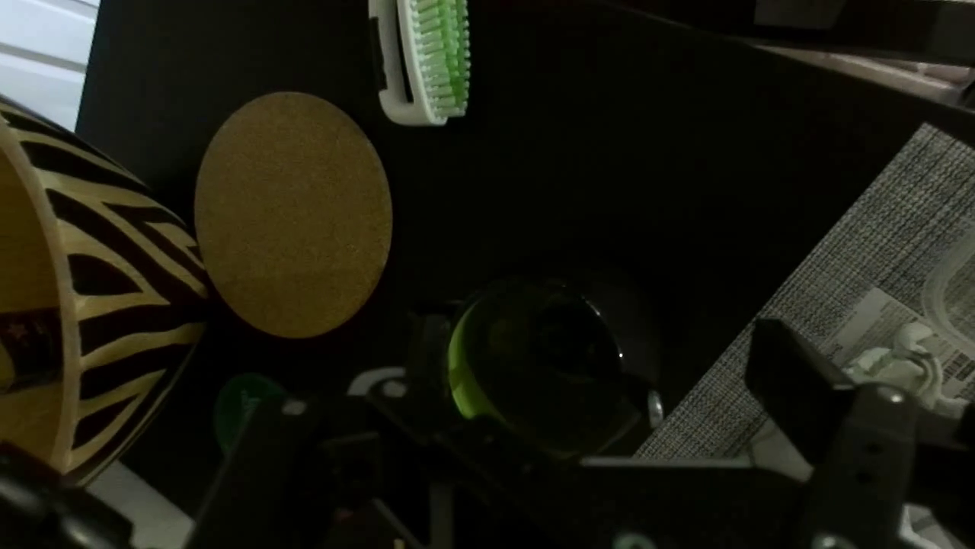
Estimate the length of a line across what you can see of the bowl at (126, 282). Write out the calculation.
Real size ≈ 20.3 cm
Edge pixels: (105, 158), (105, 467)
Apparent size = 467 − 158 = 309 px
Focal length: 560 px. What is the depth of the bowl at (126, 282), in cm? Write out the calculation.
Distance from the camera = focal length × real size / apparent size = 560 × 20.3 / 309 = 36.8 cm
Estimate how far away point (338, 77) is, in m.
0.402
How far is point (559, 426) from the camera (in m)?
0.286
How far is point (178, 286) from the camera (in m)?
0.398
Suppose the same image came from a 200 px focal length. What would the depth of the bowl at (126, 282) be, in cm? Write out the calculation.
Distance from the camera = focal length × real size / apparent size = 200 × 20.3 / 309 = 13.1 cm
